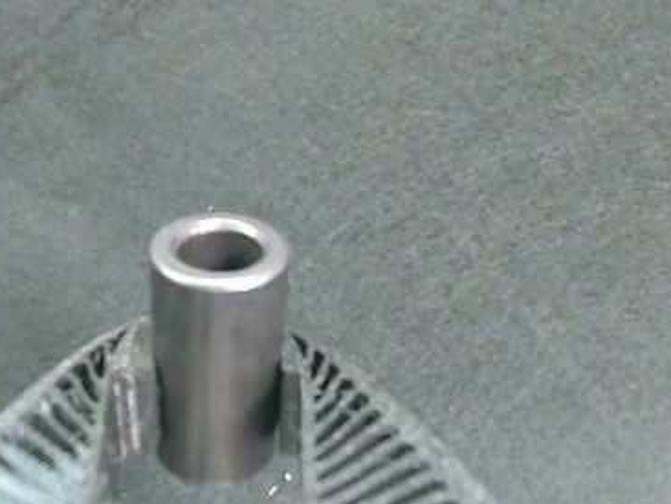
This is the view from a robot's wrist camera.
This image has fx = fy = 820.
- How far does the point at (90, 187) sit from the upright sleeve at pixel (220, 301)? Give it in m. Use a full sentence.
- The distance of the upright sleeve at pixel (220, 301) from the point at (90, 187) is about 0.086 m.
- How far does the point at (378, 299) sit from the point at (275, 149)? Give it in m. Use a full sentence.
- The distance of the point at (275, 149) from the point at (378, 299) is about 0.041 m.
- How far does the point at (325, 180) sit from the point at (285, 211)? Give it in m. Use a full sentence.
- The distance of the point at (285, 211) from the point at (325, 180) is about 0.012 m.
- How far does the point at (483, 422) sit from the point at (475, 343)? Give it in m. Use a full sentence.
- The distance of the point at (475, 343) from the point at (483, 422) is about 0.016 m.
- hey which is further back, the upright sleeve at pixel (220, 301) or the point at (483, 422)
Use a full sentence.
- Out of the upright sleeve at pixel (220, 301) and the point at (483, 422), the one further from the camera is the point at (483, 422).
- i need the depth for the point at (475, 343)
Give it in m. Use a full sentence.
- The depth at the point at (475, 343) is 0.175 m.
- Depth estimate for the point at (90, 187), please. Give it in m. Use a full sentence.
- The z-distance from the camera to the point at (90, 187) is 0.180 m.
